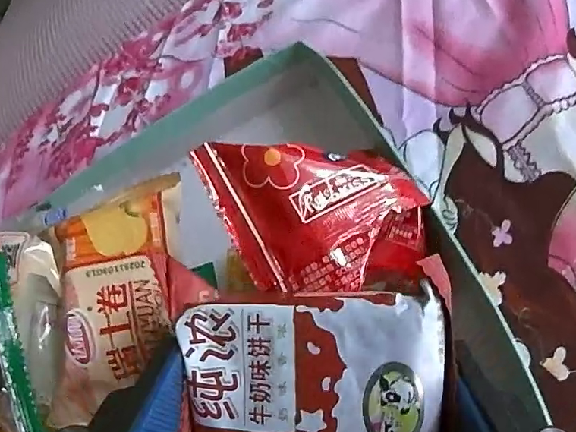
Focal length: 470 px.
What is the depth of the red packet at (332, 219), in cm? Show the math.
Physical span ≈ 6.2 cm
Edges: (220, 217), (422, 221)
Span in the image = √((422 − 220)² + (221 − 217)²) = 202 px
Depth = focal length × physical span / span in the image = 470 × 6.2 / 202 = 14.4 cm
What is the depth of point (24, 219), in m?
0.226
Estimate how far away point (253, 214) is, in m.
0.136
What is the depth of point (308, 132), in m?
0.232
